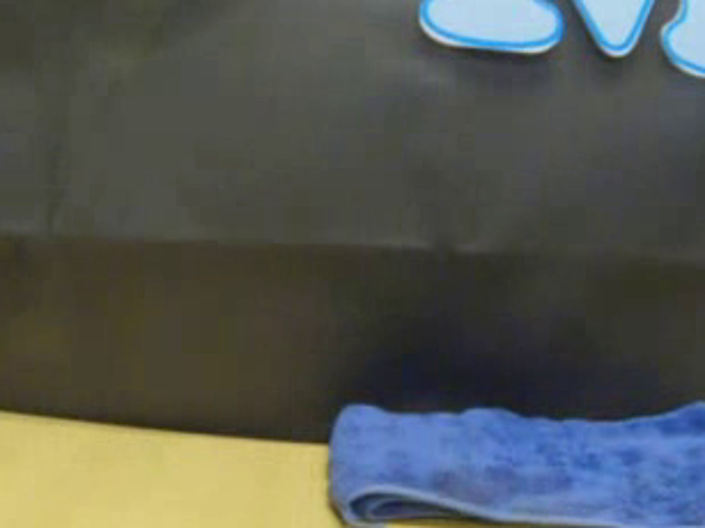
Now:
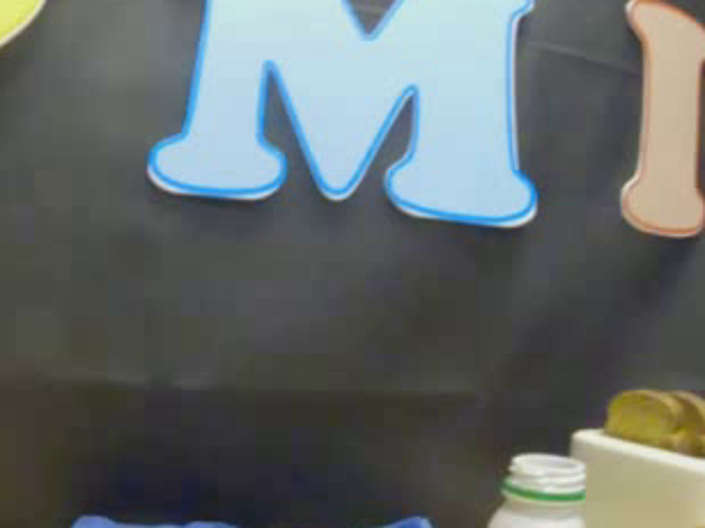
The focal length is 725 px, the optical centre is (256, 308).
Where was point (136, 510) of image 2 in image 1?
[409, 397]
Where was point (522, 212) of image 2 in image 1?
out of view
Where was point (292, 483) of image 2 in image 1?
[579, 366]
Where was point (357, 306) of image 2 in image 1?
[643, 173]
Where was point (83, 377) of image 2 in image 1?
[363, 247]
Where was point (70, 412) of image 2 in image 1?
[347, 286]
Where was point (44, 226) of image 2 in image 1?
[313, 86]
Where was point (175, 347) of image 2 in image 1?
[461, 214]
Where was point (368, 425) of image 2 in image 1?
[657, 303]
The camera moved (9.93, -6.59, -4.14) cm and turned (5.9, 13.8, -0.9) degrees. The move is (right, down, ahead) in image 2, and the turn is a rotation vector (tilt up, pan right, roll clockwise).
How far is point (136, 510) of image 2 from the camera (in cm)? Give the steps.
In image 1: (409, 397)
Lens distortion: too large to triangulate
Depth ≈ 66.3 cm
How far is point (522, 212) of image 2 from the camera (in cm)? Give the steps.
In image 1: out of view, so can't triangulate
Depth ≈ 69.4 cm
